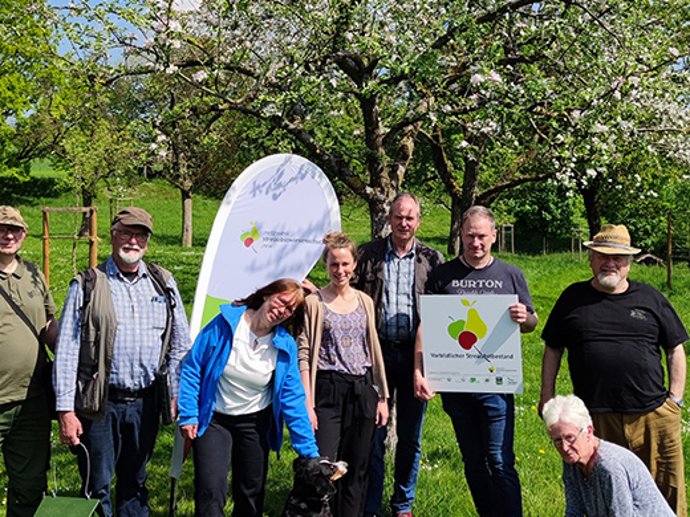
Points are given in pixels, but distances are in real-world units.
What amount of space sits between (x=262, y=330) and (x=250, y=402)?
0.42 meters

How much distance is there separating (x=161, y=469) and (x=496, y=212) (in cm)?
2677

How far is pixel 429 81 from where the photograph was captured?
243 inches

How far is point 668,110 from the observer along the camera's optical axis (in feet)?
24.4

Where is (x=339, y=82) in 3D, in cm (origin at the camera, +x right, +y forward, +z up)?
(-5, 633, 148)

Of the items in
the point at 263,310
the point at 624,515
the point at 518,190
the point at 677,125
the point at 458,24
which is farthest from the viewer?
the point at 518,190

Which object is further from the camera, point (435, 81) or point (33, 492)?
point (435, 81)

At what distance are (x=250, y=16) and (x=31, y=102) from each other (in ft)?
123

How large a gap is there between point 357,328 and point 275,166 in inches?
68.9

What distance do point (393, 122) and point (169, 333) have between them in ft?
10.4

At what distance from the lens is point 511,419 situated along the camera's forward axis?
4875 millimetres

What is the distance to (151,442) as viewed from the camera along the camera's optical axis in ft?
15.0

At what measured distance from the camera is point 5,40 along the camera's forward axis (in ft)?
23.2

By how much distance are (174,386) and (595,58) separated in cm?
431

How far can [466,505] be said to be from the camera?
5.62 meters

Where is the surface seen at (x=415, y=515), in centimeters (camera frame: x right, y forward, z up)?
(53, 550, -193)

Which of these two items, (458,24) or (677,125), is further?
(677,125)

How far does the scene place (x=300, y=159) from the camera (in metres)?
6.05

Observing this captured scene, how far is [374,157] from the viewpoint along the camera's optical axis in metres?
6.49

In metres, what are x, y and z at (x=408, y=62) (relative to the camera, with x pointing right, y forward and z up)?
(0.48, 5.71, 1.48)

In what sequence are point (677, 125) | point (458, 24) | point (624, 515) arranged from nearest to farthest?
point (624, 515)
point (458, 24)
point (677, 125)

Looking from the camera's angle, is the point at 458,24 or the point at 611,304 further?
the point at 458,24

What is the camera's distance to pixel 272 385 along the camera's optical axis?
14.4ft
